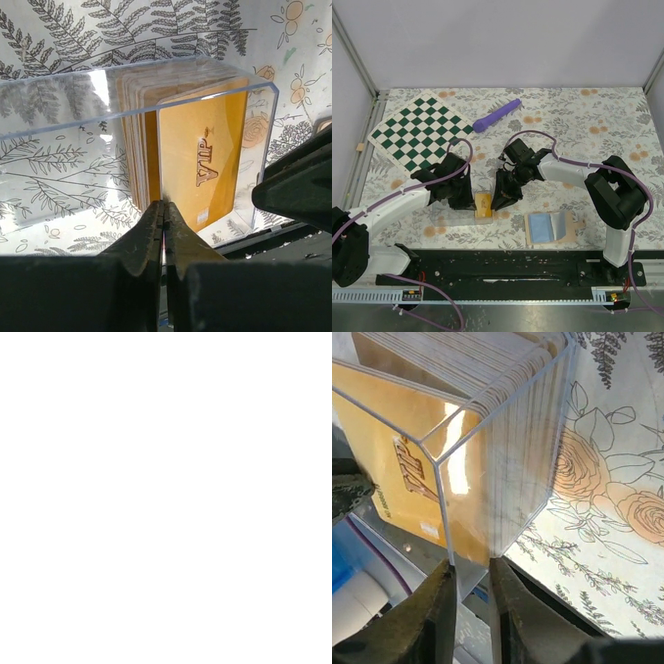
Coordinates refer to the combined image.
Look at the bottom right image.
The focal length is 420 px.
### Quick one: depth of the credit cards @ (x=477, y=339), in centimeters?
12.4 centimeters

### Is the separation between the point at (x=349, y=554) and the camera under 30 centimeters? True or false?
False

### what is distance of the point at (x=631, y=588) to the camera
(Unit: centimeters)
20.0 centimeters

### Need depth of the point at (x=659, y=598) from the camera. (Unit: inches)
7.5 inches

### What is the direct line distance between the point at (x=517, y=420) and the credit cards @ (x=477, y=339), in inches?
1.0 inches

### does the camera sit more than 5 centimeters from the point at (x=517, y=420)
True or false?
True

